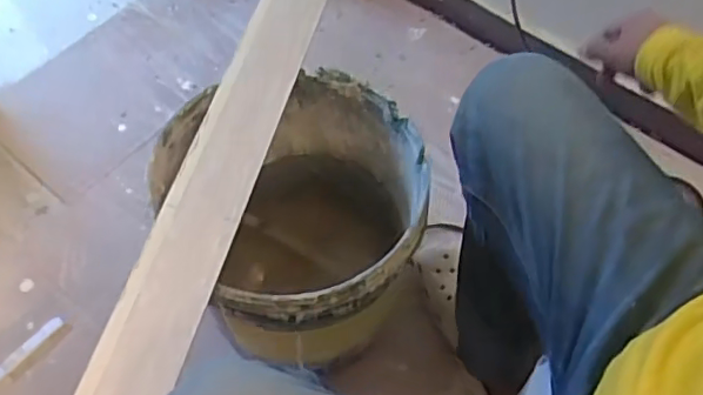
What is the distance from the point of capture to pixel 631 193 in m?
0.586

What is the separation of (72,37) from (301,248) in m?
0.698

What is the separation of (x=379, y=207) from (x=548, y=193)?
0.431m

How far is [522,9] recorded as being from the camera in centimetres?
107.3

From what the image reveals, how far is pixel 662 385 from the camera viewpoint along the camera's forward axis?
1.254 feet

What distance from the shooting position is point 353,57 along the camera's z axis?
1.215 meters

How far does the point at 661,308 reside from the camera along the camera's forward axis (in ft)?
1.814

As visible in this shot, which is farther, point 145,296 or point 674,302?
point 145,296

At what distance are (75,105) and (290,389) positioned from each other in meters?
0.869

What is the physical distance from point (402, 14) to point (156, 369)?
873 millimetres

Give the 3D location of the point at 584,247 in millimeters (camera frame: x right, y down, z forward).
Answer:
(196, 42, 581)

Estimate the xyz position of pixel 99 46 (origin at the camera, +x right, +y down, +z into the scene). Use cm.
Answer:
(-46.0, -27.5, 125.8)

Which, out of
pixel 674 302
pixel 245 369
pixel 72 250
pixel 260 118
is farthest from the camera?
pixel 72 250

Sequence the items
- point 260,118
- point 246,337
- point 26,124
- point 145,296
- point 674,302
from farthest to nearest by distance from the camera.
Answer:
point 26,124, point 246,337, point 260,118, point 145,296, point 674,302

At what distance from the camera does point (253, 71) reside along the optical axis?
0.805 metres

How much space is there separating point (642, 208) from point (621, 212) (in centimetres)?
1.9

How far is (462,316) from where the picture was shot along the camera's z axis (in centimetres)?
88.7

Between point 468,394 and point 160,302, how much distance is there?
18.42 inches

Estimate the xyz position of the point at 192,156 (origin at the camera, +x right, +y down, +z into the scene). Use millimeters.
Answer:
(-169, -43, 730)

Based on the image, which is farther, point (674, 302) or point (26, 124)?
point (26, 124)

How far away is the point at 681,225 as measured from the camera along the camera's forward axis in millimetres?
571

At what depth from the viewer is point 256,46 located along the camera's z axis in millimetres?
803

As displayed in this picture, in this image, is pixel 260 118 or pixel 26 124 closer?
pixel 260 118
